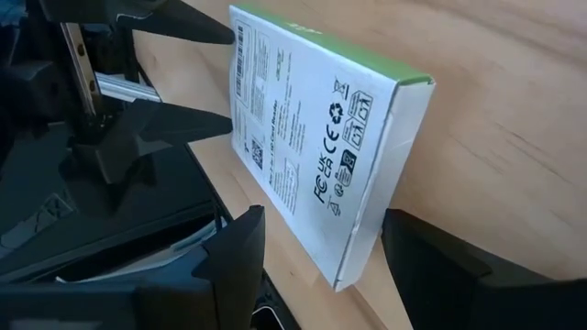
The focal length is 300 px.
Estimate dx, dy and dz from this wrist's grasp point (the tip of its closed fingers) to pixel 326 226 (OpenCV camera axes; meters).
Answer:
(0.000, 0.004, 0.002)

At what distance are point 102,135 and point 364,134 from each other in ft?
0.432

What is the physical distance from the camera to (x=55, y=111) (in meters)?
0.136

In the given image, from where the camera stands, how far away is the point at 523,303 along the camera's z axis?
47 millimetres

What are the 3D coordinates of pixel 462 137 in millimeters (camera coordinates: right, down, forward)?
(42, -7, 76)

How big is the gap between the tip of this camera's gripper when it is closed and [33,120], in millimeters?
138

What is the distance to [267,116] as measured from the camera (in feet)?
0.429

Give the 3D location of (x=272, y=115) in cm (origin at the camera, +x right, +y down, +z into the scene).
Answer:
(-1.1, -2.1, 12.5)

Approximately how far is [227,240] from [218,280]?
17mm

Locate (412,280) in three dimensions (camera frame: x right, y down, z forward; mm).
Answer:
(32, 32, 83)

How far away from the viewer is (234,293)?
0.233 ft

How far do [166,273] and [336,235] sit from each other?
0.204 ft

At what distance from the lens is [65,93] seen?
141mm

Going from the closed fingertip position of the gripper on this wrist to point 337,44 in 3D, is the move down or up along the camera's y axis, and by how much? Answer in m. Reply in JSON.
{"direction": "up", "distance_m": 0.056}

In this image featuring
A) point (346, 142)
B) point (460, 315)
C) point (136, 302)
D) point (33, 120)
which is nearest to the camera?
point (136, 302)

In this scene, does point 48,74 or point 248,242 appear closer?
point 248,242

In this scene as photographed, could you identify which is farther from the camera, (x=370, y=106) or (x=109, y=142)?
(x=109, y=142)

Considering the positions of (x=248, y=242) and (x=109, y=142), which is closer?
(x=248, y=242)

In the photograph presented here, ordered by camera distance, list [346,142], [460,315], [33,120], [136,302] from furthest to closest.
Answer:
[33,120], [346,142], [460,315], [136,302]

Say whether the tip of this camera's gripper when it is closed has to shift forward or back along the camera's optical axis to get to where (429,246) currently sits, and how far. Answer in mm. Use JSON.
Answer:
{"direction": "back", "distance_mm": 35}

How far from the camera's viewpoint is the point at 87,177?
157mm

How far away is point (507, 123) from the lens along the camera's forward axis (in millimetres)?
67

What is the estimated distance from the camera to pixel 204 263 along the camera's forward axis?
0.211ft

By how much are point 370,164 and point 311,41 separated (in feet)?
0.142

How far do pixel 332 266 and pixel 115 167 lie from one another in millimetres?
124

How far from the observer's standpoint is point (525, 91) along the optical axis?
0.063 meters
